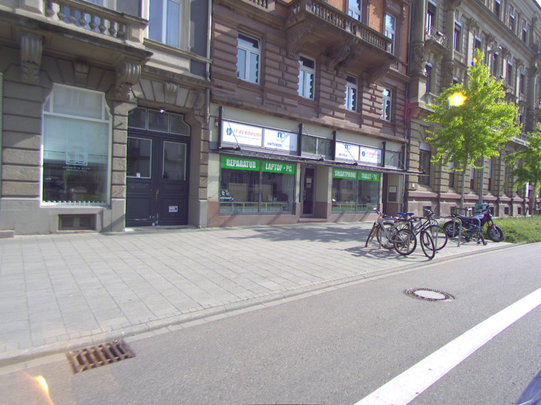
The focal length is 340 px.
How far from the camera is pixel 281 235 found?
10.7 m

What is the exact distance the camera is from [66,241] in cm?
826

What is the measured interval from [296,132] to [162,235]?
672 cm

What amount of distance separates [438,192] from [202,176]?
16.2 metres

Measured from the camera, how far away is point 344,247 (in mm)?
8949

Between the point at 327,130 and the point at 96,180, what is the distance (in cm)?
937

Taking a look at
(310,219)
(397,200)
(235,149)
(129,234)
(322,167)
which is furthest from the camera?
(397,200)

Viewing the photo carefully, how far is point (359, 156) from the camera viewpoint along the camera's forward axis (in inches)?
637

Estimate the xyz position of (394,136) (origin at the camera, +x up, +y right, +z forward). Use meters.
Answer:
(3.39, 6.59, 17.49)

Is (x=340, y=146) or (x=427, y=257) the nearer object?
(x=427, y=257)

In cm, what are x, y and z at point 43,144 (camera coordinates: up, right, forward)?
(146, -589, 900)

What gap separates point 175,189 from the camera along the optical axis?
11.7 metres

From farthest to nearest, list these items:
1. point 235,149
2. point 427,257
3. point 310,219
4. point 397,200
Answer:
point 397,200
point 310,219
point 235,149
point 427,257

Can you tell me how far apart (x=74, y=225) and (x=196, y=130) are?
465 cm

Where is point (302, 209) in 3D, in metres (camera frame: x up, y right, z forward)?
(-0.32, 1.47, 15.25)

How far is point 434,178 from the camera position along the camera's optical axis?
21926mm

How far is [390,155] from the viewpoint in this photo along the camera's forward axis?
18918 mm

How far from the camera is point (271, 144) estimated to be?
42.8 ft

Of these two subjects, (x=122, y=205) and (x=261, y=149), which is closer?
(x=122, y=205)

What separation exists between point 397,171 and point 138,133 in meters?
13.0

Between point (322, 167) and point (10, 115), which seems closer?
point (10, 115)

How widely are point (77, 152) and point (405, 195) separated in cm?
1592

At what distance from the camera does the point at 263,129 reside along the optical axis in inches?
502
